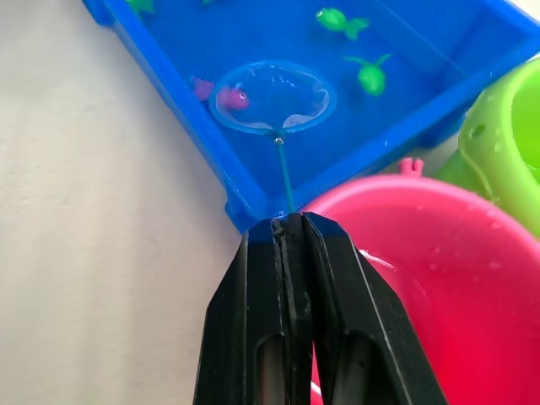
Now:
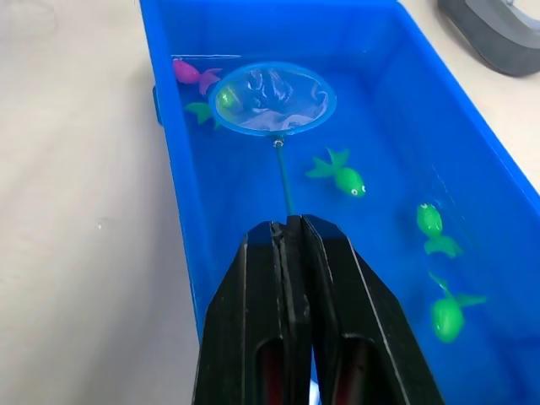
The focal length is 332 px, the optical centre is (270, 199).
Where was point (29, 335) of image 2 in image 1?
[85, 212]
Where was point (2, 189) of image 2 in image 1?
[14, 130]
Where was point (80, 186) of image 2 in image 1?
[72, 109]
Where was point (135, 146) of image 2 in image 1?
[101, 65]
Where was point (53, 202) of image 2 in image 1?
[57, 126]
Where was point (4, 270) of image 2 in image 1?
[45, 180]
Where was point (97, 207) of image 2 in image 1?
[92, 118]
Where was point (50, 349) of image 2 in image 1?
[103, 215]
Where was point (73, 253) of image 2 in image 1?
[90, 153]
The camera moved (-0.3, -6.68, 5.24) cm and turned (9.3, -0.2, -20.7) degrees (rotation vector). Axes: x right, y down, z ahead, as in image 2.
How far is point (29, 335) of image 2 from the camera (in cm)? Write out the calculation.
Match in image 1: (85, 212)
Lens distortion: small
Corrected for the turn = (85, 212) rotated by (-9.3, 0.2, 20.7) degrees = (84, 199)
Shift in y = 199 - 335 = -136 px
Pixels from centre = 199 - 199 = 0 px
Depth = (focal length * move down - pixels from centre * move ahead) / shift = (332 * (-6.68) - 0 * 5.24) / (-136) = (-2217.76 - 0) / (-136) = -2217.76 / (-136) = 16.3 cm
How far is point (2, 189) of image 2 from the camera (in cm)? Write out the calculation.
Match in image 1: (14, 130)
Lens distortion: small
Corrected for the turn = (14, 130) rotated by (-9.3, 0.2, 20.7) degrees = (56, 102)
Shift in y = 102 - 189 = -87 px
Pixels from centre = 102 - 199 = -97 px
Depth = (focal length * move down - pixels from centre * move ahead) / shift = (332 * (-6.68) - (-97) * 5.24) / (-87) = (-2217.76 - (-508.28)) / (-87) = -1709.48 / (-87) = 19.6 cm
